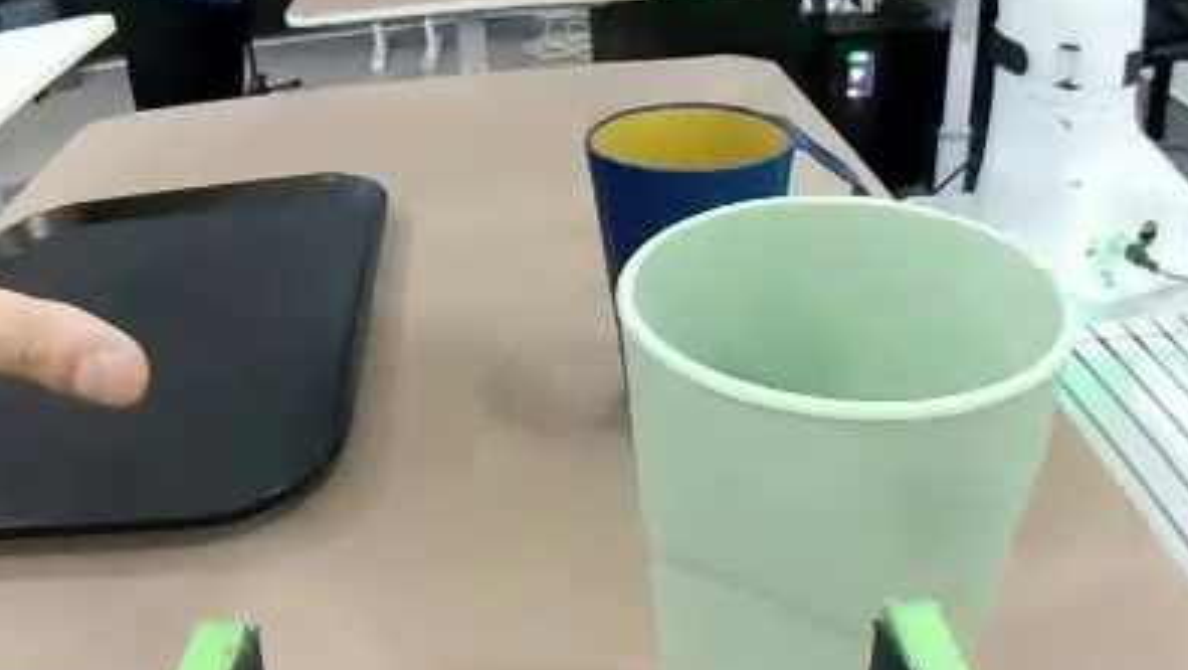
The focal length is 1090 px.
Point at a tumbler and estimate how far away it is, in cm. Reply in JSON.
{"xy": [839, 523], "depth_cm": 18.2}
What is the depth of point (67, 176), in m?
0.77
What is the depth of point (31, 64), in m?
1.15
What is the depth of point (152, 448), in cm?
44.5
